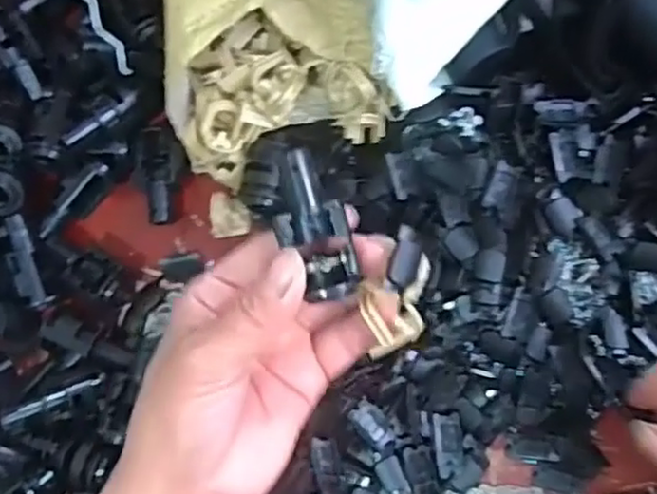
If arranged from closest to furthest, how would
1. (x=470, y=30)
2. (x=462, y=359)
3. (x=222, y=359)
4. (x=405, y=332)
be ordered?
1. (x=222, y=359)
2. (x=405, y=332)
3. (x=470, y=30)
4. (x=462, y=359)

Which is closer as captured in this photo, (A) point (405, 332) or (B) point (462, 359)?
(A) point (405, 332)

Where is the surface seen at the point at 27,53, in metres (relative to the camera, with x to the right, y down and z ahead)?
(-0.171, -0.109, 0.383)

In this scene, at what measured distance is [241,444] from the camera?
0.836ft

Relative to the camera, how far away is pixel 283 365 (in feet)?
0.89

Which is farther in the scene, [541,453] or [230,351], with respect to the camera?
[541,453]

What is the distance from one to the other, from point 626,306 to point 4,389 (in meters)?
0.32

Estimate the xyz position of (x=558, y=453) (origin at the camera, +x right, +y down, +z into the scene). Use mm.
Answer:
(110, 99, 323)

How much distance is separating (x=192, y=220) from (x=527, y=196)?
0.18 metres

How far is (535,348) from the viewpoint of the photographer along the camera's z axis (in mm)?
325

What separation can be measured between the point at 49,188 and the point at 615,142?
300 mm

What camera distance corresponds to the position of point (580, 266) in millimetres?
322

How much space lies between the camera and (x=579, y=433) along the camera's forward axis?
32.1cm

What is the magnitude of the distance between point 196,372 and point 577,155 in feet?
0.70

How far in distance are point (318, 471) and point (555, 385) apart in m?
0.12

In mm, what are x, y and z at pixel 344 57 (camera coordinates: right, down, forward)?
(8, -92, 330)

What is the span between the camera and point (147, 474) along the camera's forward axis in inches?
9.49

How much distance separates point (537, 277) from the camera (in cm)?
32.0

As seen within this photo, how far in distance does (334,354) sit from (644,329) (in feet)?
0.48

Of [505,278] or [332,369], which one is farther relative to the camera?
[505,278]

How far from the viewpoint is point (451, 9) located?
11.67 inches

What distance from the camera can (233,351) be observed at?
9.06 inches

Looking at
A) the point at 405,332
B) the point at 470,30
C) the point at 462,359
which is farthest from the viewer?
the point at 462,359
